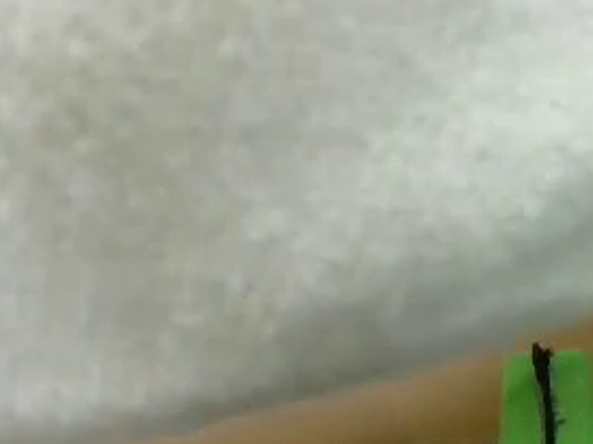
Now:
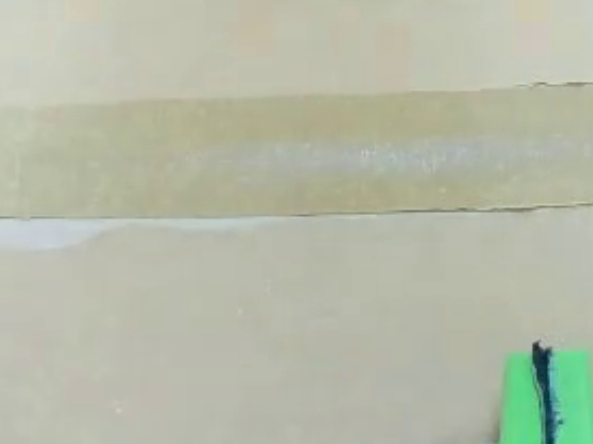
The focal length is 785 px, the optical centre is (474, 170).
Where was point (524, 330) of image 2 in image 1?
[520, 328]
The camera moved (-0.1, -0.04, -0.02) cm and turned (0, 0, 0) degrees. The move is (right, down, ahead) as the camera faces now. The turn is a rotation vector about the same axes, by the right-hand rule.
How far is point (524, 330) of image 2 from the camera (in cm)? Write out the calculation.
Same point in image 1: (520, 328)
Lens distortion: small
Corrected for the turn = (520, 328) rotated by (0, 0, 0) degrees = (520, 328)
Disparity in x = 520 - 524 = -4 px, too small to triangulate
Depth by eye ~ 16.4 cm
